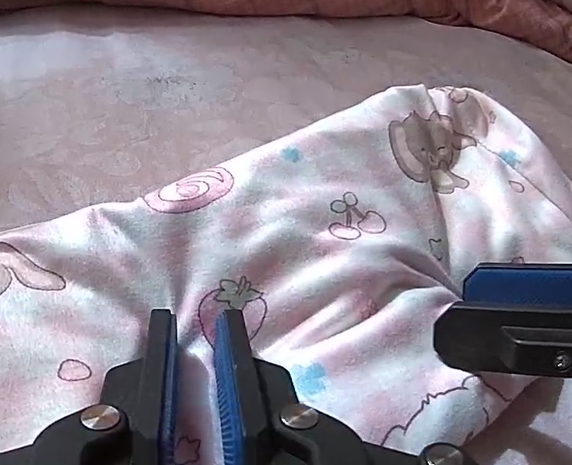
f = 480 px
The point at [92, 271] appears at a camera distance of 12 centimetres.
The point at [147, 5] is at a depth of 37 centimetres.
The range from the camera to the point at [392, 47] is 39 centimetres.
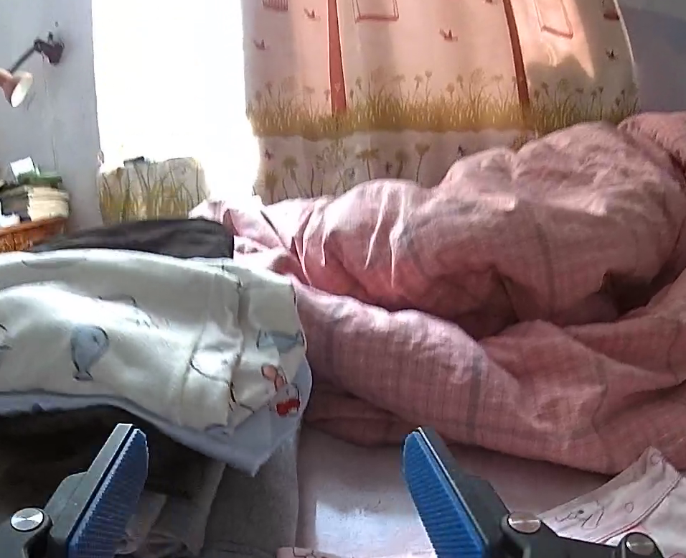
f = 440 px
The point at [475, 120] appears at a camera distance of 113 centimetres.
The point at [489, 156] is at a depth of 59 centimetres.
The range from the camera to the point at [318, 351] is 36 centimetres.
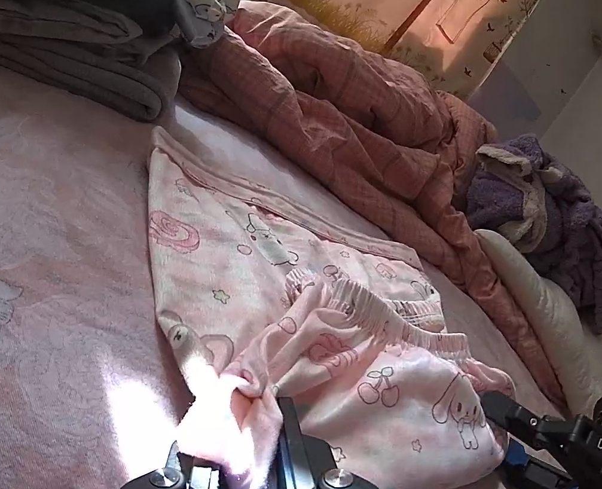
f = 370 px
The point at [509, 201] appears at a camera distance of 65 centimetres.
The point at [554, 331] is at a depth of 57 centimetres.
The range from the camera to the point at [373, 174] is 55 centimetres.
